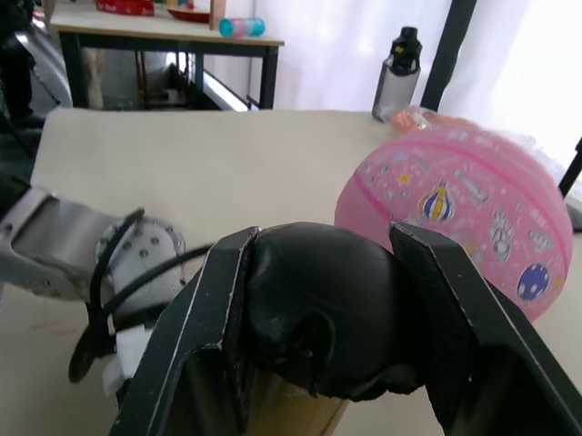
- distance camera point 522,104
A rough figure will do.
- 0.78 m
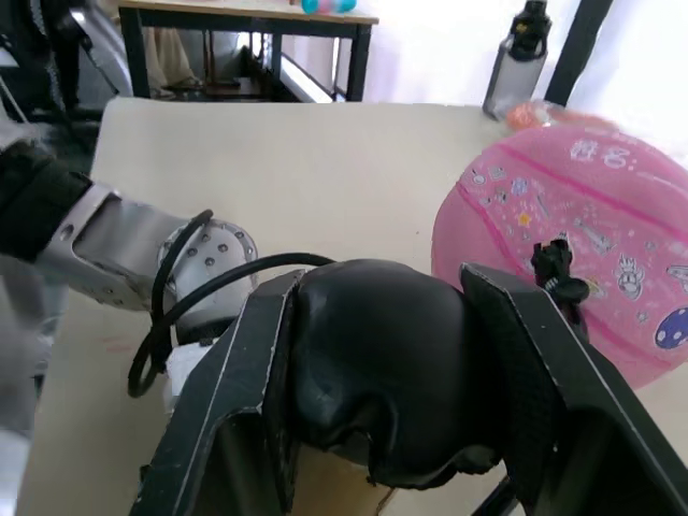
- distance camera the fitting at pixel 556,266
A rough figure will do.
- 0.20 m
